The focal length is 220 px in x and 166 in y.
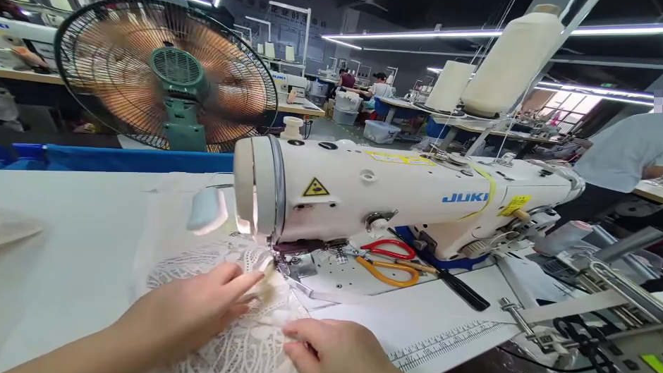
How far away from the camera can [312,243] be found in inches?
8.84

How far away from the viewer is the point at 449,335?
0.839 ft

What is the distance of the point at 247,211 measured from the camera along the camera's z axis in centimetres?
16.6

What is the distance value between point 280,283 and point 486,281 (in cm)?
34.6

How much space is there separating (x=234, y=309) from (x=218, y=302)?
0.159ft

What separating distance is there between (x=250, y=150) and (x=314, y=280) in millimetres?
259

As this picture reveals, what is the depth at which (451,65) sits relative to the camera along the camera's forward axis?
1.362ft

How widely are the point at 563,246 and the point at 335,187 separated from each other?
1.981 ft

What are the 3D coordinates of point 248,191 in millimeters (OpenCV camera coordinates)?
(-57, 5, 162)

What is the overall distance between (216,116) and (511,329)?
42.91 inches

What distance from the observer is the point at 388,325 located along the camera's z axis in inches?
10.21

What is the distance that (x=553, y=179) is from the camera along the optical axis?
0.973 ft

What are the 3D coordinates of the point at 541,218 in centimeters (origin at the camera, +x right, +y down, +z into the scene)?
(31.1, 6.1, 29.6)

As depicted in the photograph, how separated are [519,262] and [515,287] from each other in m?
0.064

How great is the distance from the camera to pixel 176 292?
0.207 m

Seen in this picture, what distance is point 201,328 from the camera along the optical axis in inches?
7.46

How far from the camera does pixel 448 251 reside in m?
0.336

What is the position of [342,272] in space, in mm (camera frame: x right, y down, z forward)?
(18, 177, 333)
